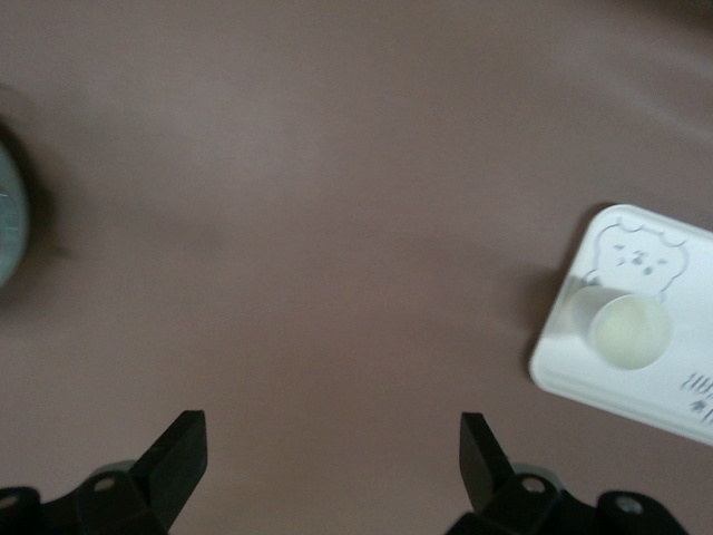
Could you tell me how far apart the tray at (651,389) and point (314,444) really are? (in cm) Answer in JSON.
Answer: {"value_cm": 40.0}
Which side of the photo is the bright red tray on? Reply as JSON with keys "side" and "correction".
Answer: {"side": "right", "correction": "The tray is white, not bright red."}
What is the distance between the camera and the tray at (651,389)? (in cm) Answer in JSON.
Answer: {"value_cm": 49.3}
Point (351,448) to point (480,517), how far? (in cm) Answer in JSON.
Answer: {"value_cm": 47.3}
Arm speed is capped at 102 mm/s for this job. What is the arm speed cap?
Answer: 102 mm/s
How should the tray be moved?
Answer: Keep it level and move it slowly so the small white cylinder on it doesn't tip or slide off.
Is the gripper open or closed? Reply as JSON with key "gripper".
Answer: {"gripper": "open"}
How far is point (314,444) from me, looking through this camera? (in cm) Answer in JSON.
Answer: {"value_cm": 53.0}
